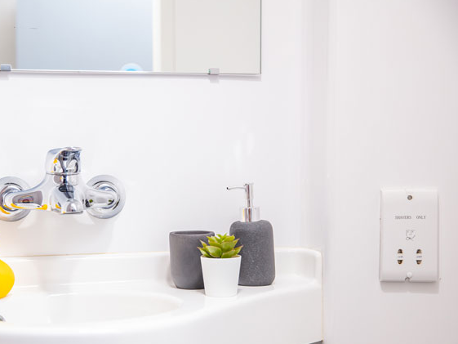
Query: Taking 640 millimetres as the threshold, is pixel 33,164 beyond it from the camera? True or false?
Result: true
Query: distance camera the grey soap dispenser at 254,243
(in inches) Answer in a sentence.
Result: In camera coordinates, the grey soap dispenser at 254,243 has a depth of 50.6 inches.
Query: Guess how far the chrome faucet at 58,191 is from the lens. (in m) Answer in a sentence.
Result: The chrome faucet at 58,191 lies at roughly 1.268 metres from the camera.
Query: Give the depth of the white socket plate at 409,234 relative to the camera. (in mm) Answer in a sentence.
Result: From where the picture was taken, the white socket plate at 409,234 is about 1277 millimetres away.
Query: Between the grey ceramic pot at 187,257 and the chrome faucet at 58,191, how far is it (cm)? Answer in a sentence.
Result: The distance separating the chrome faucet at 58,191 and the grey ceramic pot at 187,257 is roughly 24.1 centimetres.
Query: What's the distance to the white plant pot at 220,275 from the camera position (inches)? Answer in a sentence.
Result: In this image, the depth of the white plant pot at 220,275 is roughly 47.3 inches.
